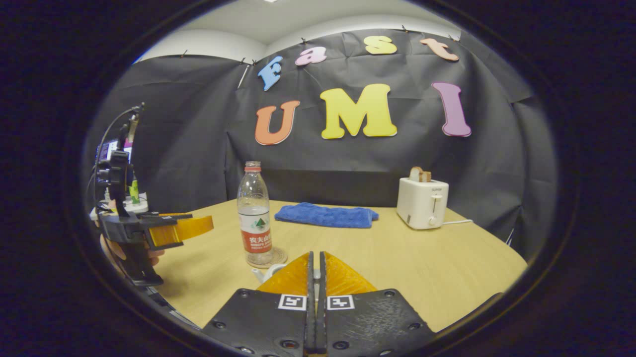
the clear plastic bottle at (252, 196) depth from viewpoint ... 25 centimetres.
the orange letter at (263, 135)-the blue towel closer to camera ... The blue towel.
